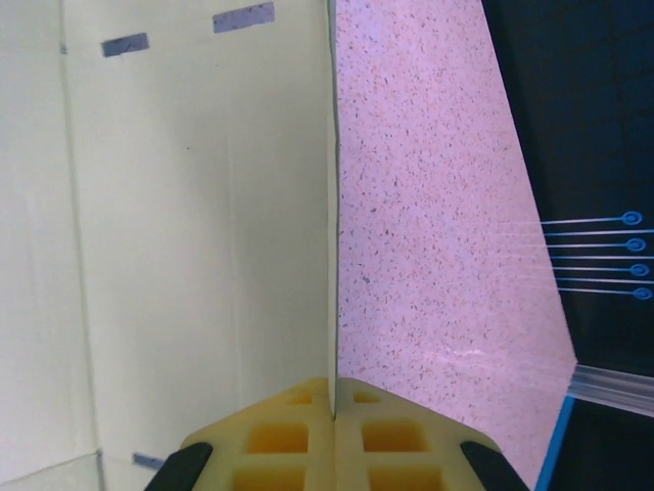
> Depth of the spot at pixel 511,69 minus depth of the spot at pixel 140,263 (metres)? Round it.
0.27
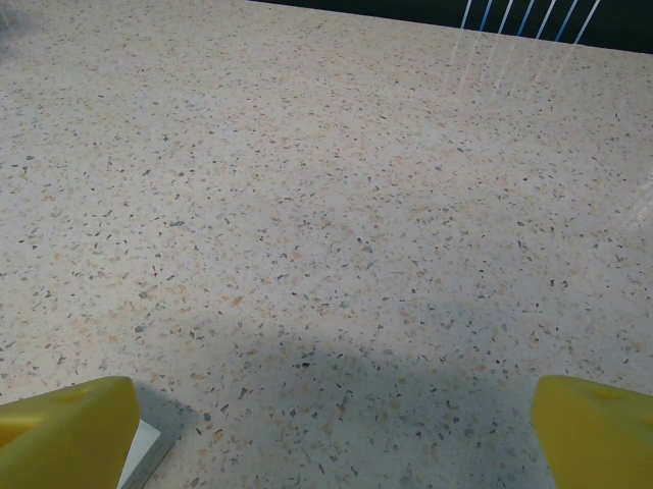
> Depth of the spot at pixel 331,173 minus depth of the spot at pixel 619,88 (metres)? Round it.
-0.08
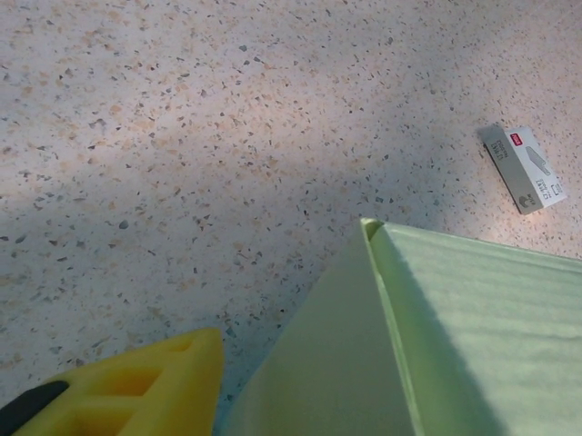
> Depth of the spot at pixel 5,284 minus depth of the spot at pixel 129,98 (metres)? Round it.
-0.04
